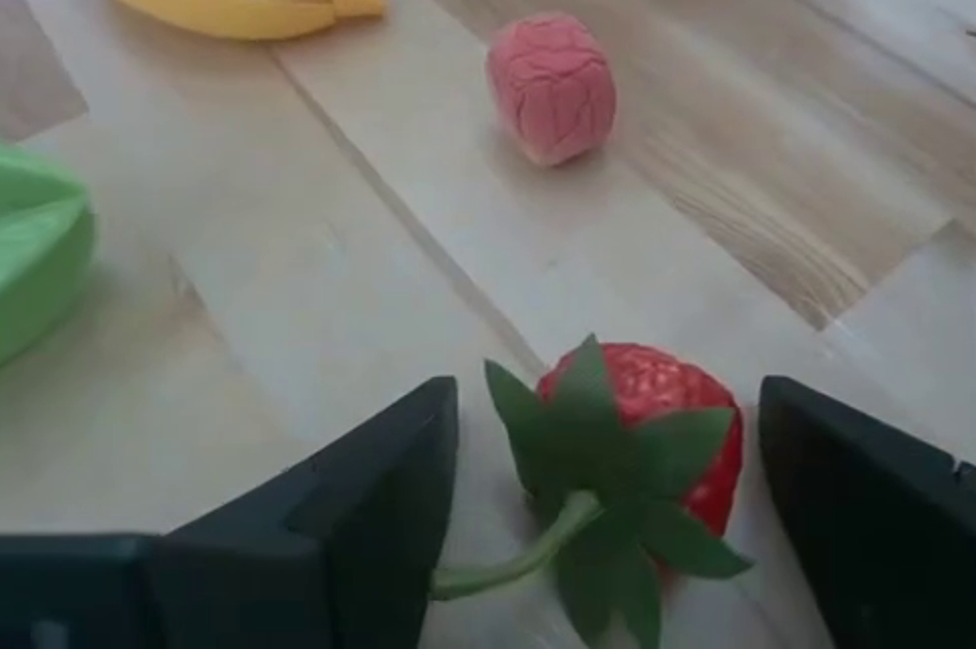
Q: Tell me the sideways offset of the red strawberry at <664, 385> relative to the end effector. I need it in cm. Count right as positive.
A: 0.4
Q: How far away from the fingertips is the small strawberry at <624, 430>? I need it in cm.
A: 3.0
